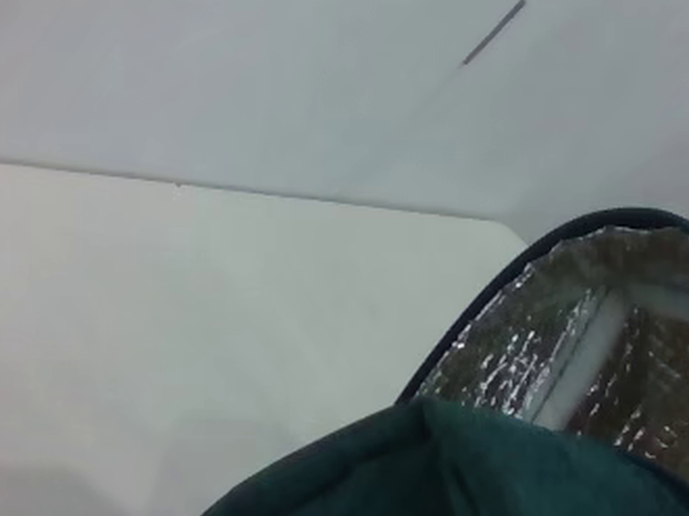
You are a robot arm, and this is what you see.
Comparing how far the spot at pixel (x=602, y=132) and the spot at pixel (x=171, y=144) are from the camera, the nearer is the spot at pixel (x=171, y=144).
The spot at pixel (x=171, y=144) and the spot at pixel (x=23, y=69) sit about 0.105 meters from each other.
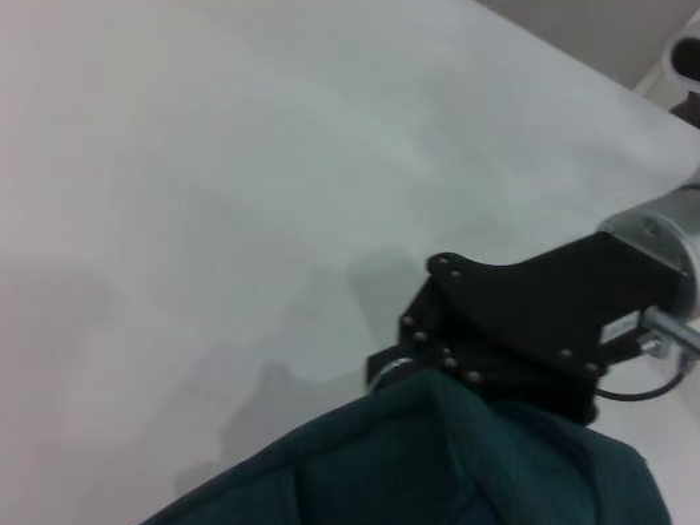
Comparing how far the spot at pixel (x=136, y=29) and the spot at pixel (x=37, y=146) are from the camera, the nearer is the spot at pixel (x=37, y=146).
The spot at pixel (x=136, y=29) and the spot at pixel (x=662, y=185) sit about 0.415 meters from each other.
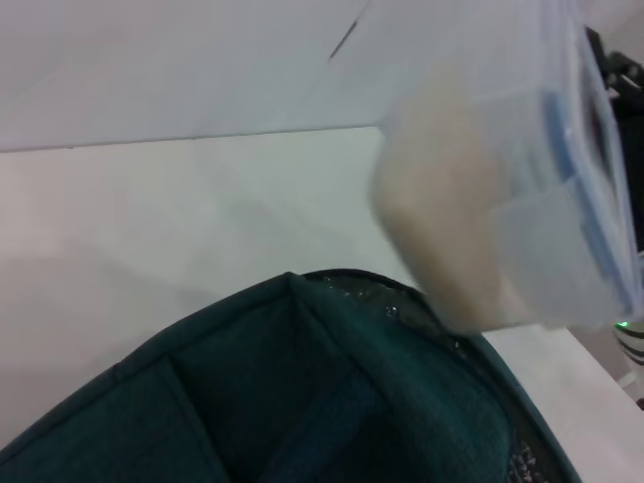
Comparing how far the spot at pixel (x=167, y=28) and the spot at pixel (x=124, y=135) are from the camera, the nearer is the spot at pixel (x=167, y=28).
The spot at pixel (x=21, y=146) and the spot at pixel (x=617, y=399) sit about 0.711 meters from each other.
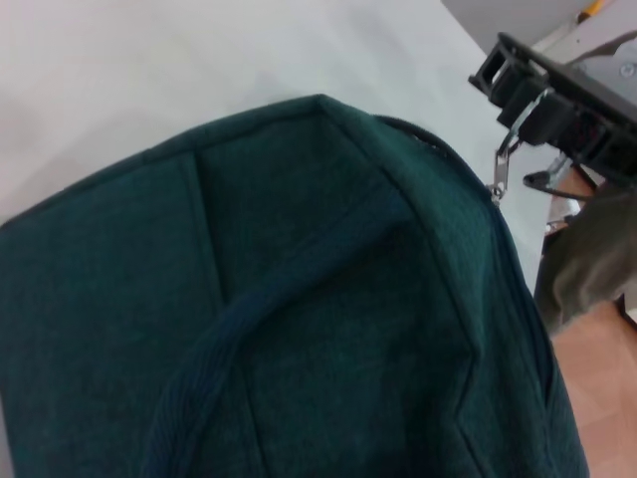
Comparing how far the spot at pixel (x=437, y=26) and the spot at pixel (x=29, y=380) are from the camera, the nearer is the spot at pixel (x=29, y=380).
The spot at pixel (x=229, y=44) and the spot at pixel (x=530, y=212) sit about 0.379 meters from each other.
